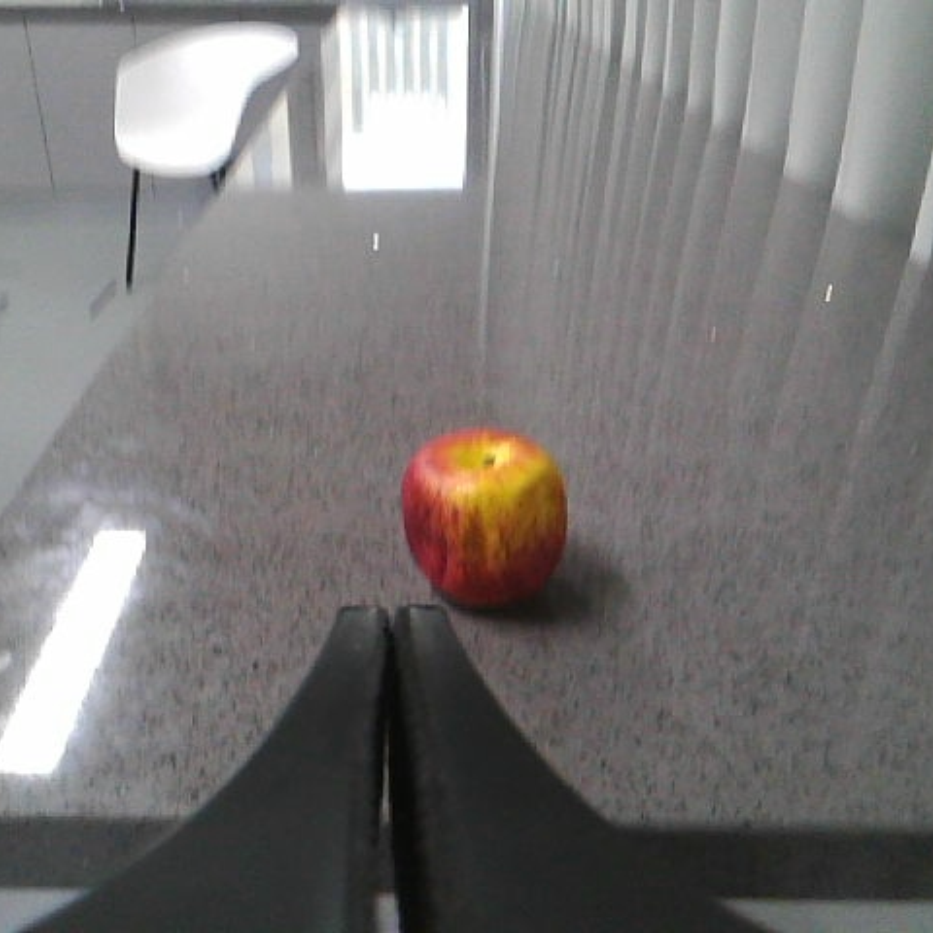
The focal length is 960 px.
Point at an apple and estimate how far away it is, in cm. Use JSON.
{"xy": [483, 490], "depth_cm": 39.2}
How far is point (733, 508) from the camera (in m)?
0.499
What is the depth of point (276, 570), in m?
0.448
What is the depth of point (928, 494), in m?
0.510
